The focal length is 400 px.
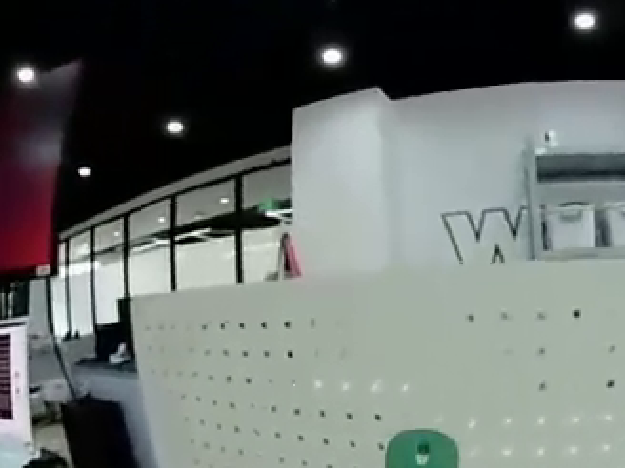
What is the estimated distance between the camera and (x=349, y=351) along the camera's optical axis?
1.012ft

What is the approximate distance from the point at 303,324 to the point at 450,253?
2460 millimetres

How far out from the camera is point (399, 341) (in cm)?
28.8

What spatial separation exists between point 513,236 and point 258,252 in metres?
2.436

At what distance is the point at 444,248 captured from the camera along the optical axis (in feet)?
8.625

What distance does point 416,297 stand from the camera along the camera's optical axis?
28.5 cm

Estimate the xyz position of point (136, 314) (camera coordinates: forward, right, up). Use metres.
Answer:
(0.458, -0.222, -0.087)

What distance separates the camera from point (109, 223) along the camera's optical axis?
211.99 inches

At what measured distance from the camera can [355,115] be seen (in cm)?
282.8

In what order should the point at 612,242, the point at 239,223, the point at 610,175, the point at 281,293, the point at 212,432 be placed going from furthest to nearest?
the point at 239,223, the point at 610,175, the point at 612,242, the point at 212,432, the point at 281,293

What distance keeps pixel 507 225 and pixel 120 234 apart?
4.845 meters

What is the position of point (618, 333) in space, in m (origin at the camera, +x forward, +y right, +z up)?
(0.208, 0.204, -0.062)

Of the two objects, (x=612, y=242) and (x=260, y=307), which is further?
(x=612, y=242)

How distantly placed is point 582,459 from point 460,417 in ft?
0.330

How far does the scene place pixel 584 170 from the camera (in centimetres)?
198.3

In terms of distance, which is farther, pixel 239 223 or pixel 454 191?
pixel 239 223

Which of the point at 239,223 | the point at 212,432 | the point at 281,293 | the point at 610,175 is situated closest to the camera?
the point at 281,293

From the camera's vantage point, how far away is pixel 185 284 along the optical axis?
14.821 ft

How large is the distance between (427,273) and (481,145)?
8.630ft

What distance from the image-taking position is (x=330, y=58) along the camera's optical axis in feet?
8.008

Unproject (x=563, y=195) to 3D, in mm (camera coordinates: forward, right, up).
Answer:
(2265, 1600, 315)

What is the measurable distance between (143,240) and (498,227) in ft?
13.956

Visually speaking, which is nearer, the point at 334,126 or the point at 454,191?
the point at 454,191
